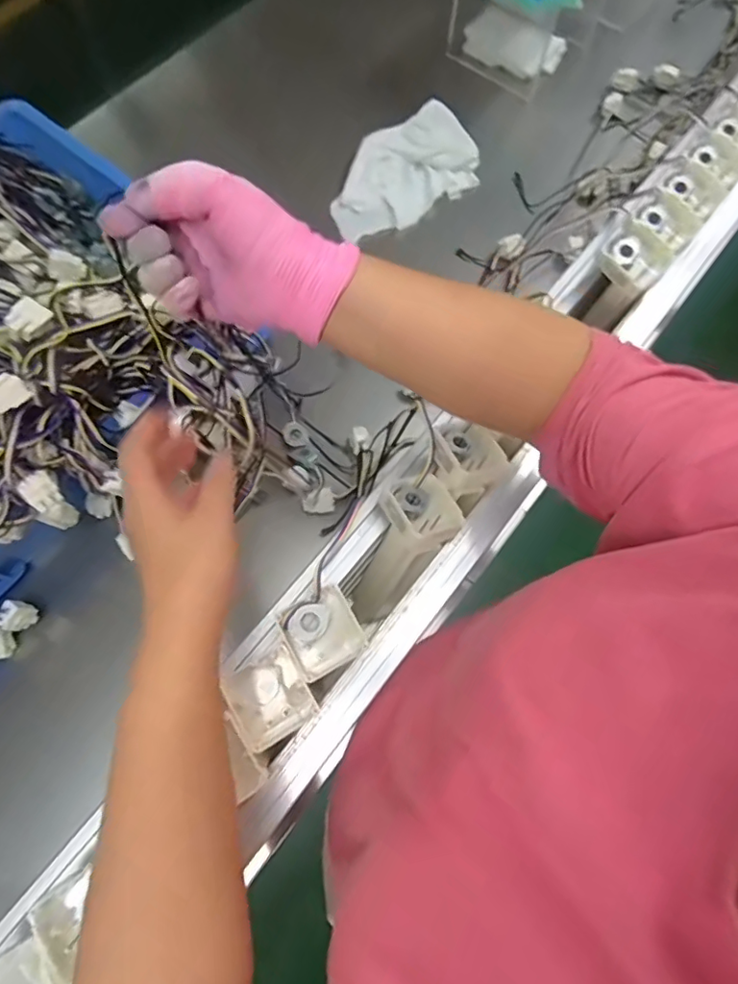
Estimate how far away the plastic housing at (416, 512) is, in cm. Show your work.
Opposite edges: (399, 480), (445, 543)
Actual size ≈ 6.1 cm
Apparent size = sqrt((445 - 399)^2 + (543 - 480)^2) = 78 px
Focal length ≈ 550 px
Distance from the camera = focal length * actual size / apparent size = 550 * 6.1 / 78 = 43.0 cm
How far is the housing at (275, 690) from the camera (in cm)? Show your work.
Opposite edges: (231, 722), (303, 675)
Actual size ≈ 5.9 cm
Apparent size = sqrt((303 - 231)^2 + (722 - 675)^2) = 86 px
Distance from the camera = focal length * actual size / apparent size = 550 * 5.9 / 86 = 37.7 cm
